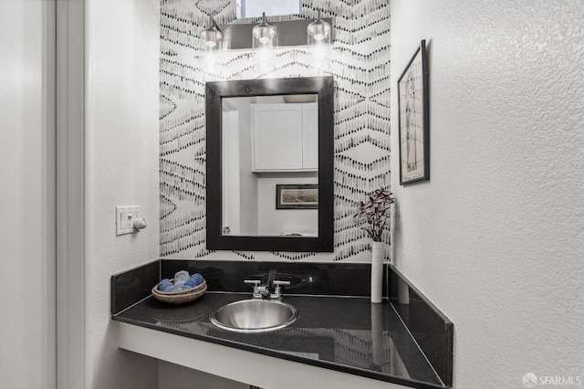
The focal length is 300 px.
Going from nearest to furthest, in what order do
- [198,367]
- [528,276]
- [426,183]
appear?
1. [528,276]
2. [426,183]
3. [198,367]

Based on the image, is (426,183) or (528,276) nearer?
(528,276)

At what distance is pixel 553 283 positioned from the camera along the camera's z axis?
399mm

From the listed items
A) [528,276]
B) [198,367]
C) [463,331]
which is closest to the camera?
[528,276]

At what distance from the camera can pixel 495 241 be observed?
21.2 inches

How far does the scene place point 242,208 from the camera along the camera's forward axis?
5.00 feet

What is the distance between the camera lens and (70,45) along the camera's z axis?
108 cm

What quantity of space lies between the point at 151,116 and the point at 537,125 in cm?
154

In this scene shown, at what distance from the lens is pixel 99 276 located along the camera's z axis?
1136mm

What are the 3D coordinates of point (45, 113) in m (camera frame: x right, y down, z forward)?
(-0.87, -0.28, 1.05)

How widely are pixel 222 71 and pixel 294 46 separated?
392mm

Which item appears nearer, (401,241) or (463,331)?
(463,331)

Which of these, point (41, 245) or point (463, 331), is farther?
point (41, 245)

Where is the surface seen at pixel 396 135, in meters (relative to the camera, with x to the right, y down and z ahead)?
(0.46, -0.26, 1.32)

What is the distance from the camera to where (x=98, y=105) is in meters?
1.13

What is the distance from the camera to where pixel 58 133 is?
109cm

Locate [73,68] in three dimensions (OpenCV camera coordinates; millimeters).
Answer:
(-791, -454, 1081)

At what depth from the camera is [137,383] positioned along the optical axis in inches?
54.2

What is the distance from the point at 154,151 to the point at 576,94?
5.18ft

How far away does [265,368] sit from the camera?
98 centimetres

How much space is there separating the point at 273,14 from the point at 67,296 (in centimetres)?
155

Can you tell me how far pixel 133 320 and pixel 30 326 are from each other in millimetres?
311

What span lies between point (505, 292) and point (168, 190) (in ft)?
4.88
